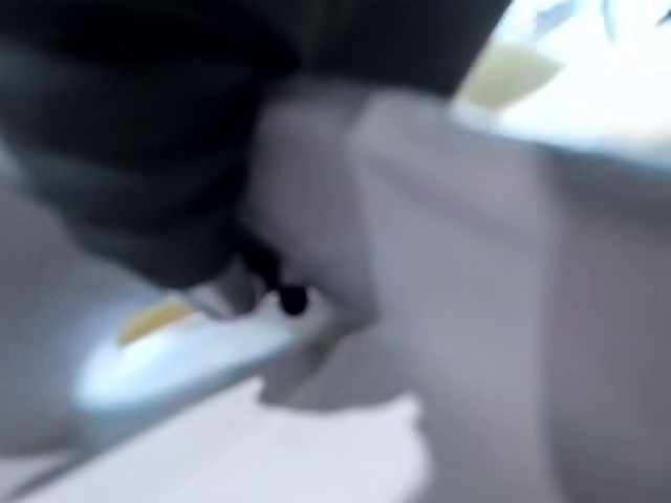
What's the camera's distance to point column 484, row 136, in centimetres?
7 cm
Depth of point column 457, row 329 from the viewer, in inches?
3 in
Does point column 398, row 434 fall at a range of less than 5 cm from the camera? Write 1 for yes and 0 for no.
0
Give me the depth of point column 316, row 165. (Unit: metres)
0.07 m
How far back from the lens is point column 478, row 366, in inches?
3 in
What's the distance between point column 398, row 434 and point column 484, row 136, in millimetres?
85 mm
